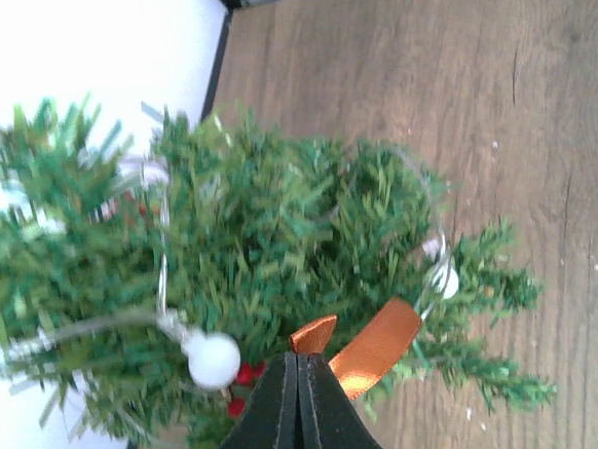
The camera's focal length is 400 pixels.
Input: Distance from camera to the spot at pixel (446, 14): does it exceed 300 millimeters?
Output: yep
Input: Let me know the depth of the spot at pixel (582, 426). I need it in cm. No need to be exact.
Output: 35 centimeters
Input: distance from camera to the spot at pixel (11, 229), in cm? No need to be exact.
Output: 10 centimeters
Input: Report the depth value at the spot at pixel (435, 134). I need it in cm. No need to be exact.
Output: 49 centimeters
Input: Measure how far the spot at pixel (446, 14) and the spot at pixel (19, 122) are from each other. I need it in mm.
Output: 554 millimeters
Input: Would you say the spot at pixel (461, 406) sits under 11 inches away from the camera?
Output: nope
